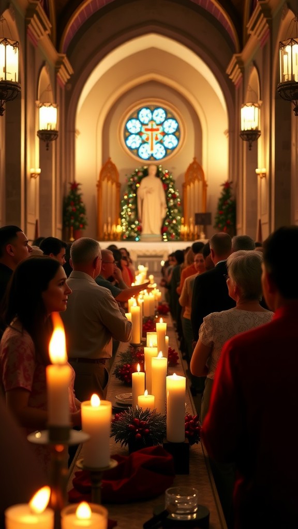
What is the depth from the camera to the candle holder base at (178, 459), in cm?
266.4
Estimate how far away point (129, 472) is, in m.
2.406
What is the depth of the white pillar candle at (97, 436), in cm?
150.6
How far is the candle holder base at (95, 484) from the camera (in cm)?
145.9
